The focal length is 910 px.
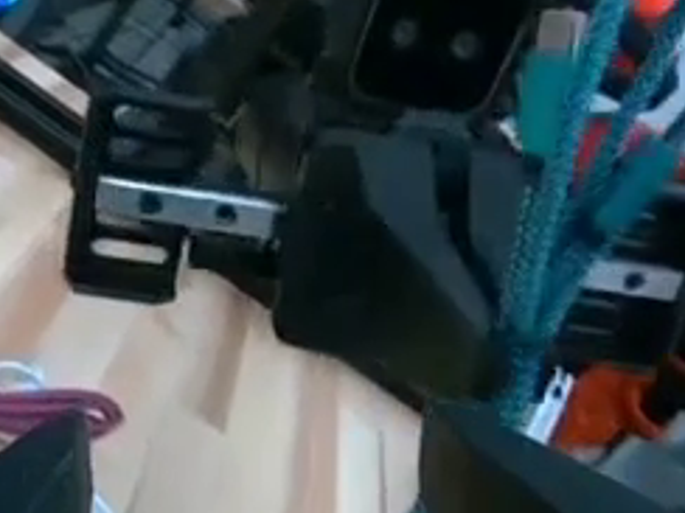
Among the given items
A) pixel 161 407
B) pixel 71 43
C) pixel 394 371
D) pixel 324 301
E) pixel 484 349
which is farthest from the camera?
pixel 71 43

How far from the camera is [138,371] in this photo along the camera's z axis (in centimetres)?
56.4

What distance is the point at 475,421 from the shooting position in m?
0.10

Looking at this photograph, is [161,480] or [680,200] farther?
[161,480]

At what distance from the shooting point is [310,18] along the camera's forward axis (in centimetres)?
34.9

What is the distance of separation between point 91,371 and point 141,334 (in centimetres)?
7.8

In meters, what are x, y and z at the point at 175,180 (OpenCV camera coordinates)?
(-0.046, -0.021, 0.244)

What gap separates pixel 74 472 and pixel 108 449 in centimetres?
41.8

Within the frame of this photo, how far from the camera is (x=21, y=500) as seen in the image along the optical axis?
0.07 m

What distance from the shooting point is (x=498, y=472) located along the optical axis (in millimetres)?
88

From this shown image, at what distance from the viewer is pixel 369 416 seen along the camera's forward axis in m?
0.75

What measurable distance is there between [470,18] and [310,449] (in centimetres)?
43.2

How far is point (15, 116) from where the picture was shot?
28.37 inches

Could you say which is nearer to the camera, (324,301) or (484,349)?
(484,349)

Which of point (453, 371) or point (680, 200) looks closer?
point (453, 371)

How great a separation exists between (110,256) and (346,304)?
0.220 feet

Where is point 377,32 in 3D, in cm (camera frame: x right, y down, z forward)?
(0.8, -6.1, 25.5)

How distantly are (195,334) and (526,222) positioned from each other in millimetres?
505

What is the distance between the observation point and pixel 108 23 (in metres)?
2.94

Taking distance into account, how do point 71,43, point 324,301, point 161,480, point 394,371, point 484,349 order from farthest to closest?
1. point 71,43
2. point 161,480
3. point 324,301
4. point 394,371
5. point 484,349

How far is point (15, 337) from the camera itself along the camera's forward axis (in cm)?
50.4

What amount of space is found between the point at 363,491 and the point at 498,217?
44.5cm

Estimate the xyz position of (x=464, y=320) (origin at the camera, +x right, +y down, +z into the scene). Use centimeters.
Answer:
(2.4, 1.4, 19.7)
